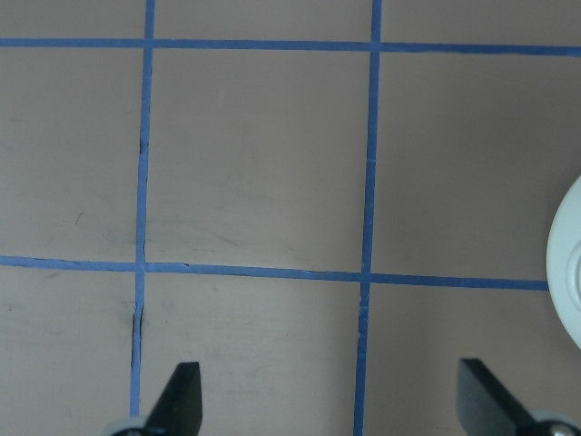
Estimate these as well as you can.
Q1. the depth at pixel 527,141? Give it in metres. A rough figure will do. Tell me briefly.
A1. Approximately 0.43 meters.

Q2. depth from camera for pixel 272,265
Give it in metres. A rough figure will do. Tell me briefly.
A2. About 0.44 meters from the camera.

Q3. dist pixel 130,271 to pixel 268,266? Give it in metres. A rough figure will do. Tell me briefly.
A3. 0.15 meters

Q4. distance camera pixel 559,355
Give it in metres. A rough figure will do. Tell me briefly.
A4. 0.42 meters.

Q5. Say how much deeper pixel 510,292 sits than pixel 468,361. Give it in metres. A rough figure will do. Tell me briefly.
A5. Roughly 0.29 meters farther from the camera.

